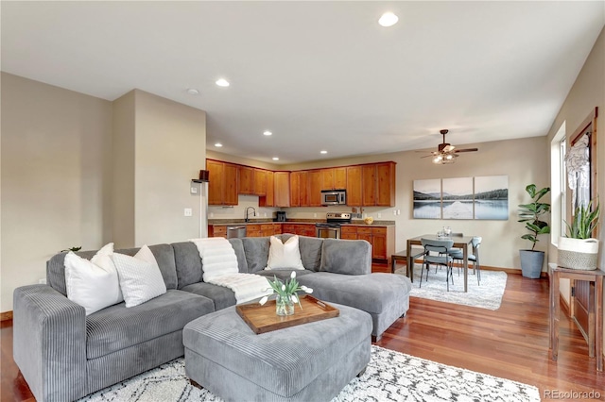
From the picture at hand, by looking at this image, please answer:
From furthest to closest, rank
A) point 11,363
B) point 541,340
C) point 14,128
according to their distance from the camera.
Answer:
point 14,128 → point 541,340 → point 11,363

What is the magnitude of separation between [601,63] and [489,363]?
8.53 ft

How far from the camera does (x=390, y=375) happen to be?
2180 millimetres

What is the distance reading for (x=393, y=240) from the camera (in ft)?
23.2

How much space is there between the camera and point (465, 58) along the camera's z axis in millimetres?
2840

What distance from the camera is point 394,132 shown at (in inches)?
215

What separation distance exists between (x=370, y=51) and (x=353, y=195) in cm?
509

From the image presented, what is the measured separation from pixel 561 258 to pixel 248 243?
314cm

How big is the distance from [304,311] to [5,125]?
379cm

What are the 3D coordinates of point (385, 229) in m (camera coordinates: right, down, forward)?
(1.89, 0.66, 6.85)

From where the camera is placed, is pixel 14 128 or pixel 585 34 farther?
pixel 14 128

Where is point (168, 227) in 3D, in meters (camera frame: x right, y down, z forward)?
(-1.76, 0.35, 3.95)

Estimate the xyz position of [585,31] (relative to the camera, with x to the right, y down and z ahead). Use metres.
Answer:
(2.27, -1.36, 2.40)

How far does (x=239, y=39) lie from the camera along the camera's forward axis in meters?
2.54

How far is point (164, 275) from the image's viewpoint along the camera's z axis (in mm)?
2855

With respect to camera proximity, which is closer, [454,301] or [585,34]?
[585,34]

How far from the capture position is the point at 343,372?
6.28ft

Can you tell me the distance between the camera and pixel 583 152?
2.90 meters

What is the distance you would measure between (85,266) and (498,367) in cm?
322

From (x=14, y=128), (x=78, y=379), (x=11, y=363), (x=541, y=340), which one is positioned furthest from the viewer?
(x=14, y=128)

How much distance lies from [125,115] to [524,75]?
4.67 m

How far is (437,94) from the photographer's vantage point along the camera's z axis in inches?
145

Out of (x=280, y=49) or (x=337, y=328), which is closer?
(x=337, y=328)
